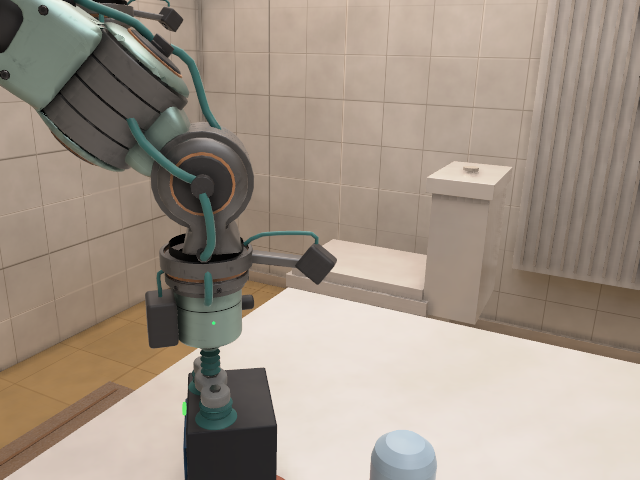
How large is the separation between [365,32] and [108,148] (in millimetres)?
2335

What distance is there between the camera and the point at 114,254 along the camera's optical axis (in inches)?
102.79

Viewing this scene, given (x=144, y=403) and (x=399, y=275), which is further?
(x=399, y=275)

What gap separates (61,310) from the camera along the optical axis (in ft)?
7.84

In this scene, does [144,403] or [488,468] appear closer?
[488,468]

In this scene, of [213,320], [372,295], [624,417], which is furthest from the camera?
[372,295]

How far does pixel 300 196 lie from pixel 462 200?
1.24 meters

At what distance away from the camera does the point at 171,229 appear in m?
2.94

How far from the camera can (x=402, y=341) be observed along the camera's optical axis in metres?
0.82

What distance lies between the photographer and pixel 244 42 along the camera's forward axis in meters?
2.79

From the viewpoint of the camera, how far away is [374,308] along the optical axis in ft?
3.03

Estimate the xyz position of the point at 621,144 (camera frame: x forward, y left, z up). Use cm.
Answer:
(210.3, -111.9, 35.4)

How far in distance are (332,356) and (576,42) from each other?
1.83m

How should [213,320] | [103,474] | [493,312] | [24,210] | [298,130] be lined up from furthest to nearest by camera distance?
[298,130], [493,312], [24,210], [103,474], [213,320]

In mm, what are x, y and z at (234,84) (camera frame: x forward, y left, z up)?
(2881, 434, 790)

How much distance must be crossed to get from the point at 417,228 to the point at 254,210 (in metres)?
0.90

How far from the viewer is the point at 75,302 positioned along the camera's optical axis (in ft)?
8.04

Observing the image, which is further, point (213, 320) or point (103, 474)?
point (103, 474)

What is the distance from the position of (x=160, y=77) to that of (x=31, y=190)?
2.07 meters

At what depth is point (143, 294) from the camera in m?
2.83

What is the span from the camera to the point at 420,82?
8.076 ft

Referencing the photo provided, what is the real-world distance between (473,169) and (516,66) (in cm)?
67.7

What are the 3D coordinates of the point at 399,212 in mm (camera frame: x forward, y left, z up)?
(2663, -373, 129)
